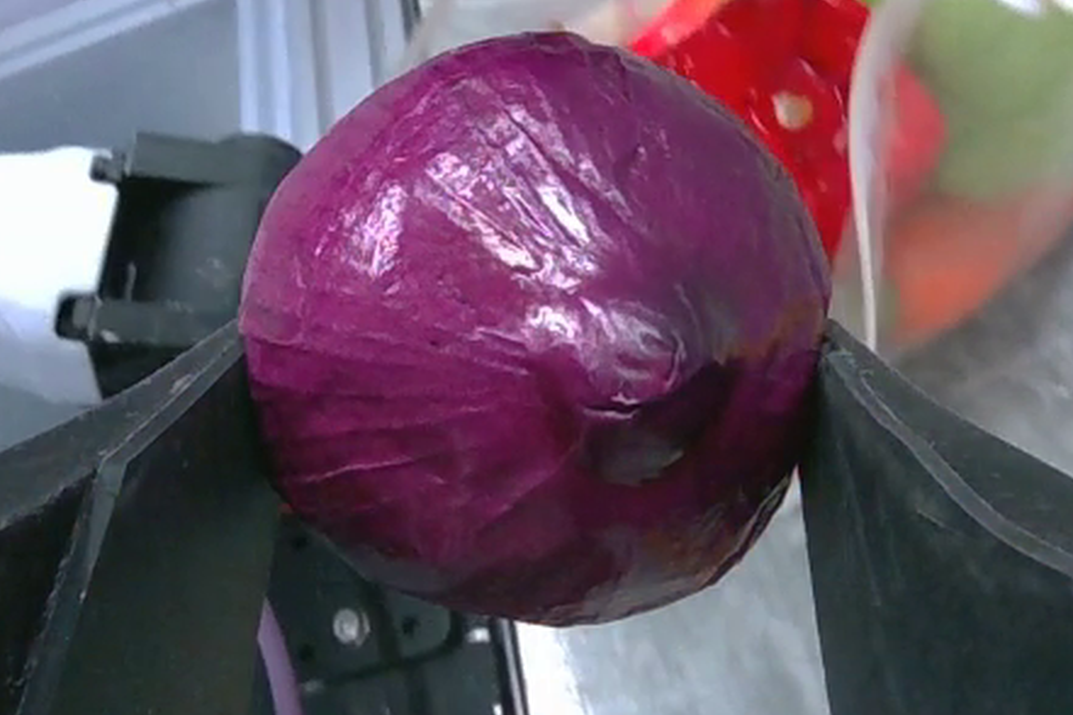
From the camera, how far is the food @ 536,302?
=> 10.7 centimetres.
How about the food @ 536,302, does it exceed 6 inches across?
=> no
